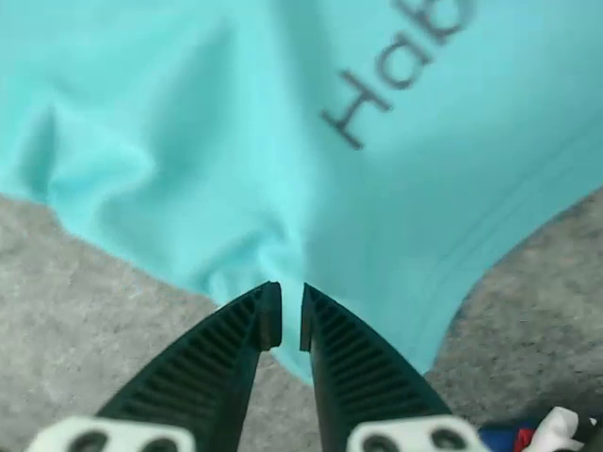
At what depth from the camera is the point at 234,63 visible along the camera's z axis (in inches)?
4.82

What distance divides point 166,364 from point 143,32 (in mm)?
96

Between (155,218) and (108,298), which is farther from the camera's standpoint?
(108,298)

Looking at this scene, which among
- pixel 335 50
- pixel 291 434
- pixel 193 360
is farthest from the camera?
pixel 291 434

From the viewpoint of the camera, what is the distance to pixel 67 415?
0.193 m

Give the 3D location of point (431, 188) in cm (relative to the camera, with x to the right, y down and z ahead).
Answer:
(3.9, -1.2, 13.5)

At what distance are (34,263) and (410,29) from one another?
0.519ft

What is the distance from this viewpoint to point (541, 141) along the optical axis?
13.3cm

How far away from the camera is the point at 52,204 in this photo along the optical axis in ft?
0.467

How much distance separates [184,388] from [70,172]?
3.44 inches

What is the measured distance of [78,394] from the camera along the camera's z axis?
0.188 meters

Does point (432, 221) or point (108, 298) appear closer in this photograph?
point (432, 221)

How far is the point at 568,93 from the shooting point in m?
0.127

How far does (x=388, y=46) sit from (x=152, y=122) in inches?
2.89

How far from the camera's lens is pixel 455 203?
137mm

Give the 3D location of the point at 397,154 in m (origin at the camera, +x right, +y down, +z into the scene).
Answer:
(0.027, -0.022, 0.131)

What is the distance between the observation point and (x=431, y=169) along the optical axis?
13.3 cm

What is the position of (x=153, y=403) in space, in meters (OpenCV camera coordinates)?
(-0.030, 0.034, 0.081)

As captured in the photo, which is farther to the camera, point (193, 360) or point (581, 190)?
point (581, 190)

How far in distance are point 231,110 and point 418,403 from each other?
9.4 cm

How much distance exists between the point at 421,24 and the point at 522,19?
0.028 meters

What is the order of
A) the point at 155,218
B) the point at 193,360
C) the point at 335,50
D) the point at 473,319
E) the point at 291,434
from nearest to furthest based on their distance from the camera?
the point at 193,360 < the point at 335,50 < the point at 155,218 < the point at 473,319 < the point at 291,434

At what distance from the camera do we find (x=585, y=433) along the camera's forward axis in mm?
160
